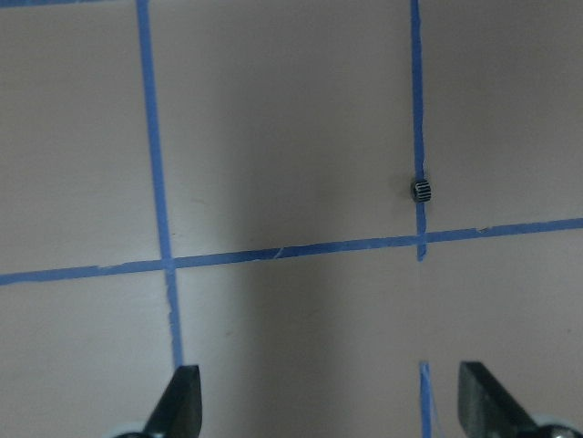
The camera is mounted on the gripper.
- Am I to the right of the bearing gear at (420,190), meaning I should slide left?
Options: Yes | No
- No
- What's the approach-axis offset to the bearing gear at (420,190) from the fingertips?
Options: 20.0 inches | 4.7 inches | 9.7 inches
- 9.7 inches
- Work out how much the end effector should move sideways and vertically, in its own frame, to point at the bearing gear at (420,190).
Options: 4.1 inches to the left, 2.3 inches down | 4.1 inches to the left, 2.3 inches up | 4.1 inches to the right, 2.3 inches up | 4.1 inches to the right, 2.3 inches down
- 4.1 inches to the right, 2.3 inches up
